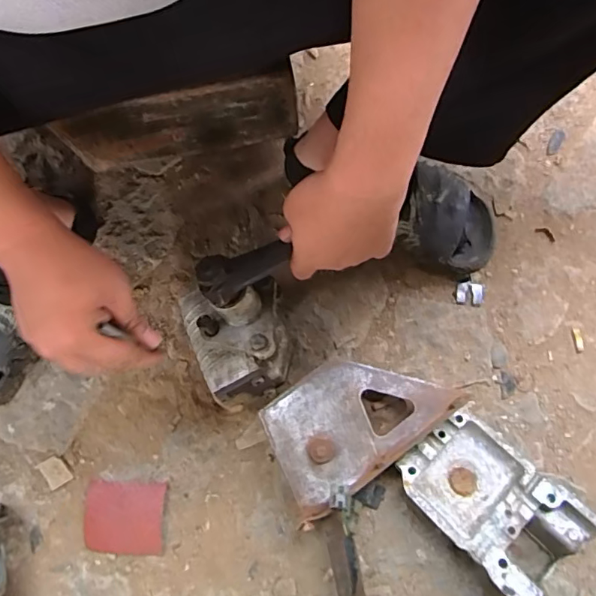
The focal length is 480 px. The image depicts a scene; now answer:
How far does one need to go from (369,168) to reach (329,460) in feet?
1.143

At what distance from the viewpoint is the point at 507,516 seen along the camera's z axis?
539mm

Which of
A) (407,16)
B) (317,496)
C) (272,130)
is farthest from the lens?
(272,130)

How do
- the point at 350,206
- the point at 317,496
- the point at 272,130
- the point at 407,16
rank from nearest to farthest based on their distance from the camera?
the point at 407,16, the point at 350,206, the point at 317,496, the point at 272,130

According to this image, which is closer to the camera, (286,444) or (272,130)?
(286,444)

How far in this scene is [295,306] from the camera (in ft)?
2.094

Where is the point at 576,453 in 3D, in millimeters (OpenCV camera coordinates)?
(354, 198, 615)

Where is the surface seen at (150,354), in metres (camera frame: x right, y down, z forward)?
(-0.125, 0.048, 0.411)

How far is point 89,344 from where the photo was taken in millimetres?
364

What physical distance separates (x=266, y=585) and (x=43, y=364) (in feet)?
1.286

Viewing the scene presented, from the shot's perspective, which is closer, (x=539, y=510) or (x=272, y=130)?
(x=539, y=510)

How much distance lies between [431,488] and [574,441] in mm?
203

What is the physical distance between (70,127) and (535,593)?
2.343 feet

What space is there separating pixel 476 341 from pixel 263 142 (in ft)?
1.272

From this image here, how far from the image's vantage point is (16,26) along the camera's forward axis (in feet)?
1.052

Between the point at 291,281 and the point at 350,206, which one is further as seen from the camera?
the point at 291,281

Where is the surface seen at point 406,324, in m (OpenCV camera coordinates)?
(0.145, 0.036, 0.646)

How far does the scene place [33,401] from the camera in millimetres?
613

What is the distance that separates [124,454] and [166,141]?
40.2cm

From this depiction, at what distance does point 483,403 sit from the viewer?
0.625 m

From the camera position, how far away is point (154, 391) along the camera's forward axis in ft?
2.086

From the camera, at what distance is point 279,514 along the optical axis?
0.608m

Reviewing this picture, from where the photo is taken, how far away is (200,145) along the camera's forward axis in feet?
2.095
